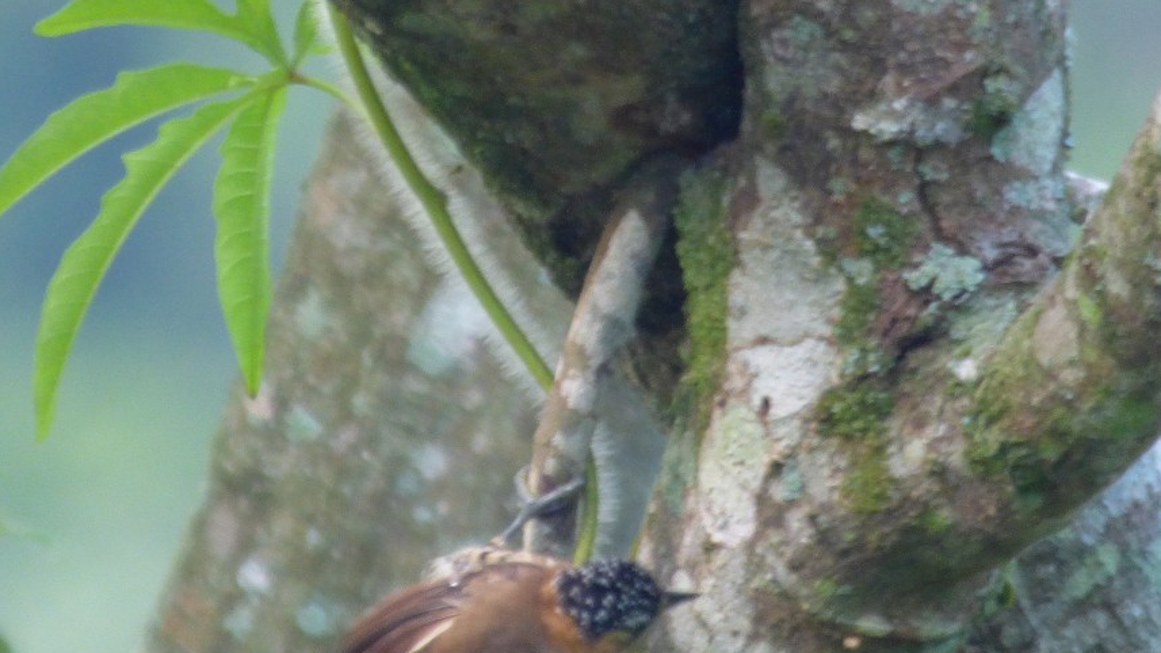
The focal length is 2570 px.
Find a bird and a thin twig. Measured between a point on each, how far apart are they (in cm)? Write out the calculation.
Bird: at (503, 637), depth ≈ 56.4 cm
Thin twig: at (598, 343), depth ≈ 58.9 cm
Gap across the image ≈ 7.0 cm
Depth gap = 58.9 − 56.4 = 2.5 cm
Straight-line distance = √(gap across the image² + depth gap²) = √(7.0² + 2.5²) = 7.4 cm
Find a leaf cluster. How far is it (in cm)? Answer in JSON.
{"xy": [172, 146], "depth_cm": 64.5}
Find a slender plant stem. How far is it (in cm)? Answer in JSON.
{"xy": [434, 205], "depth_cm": 65.3}
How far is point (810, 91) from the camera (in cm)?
58.0
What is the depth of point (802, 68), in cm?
58.0
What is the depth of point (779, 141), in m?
0.589
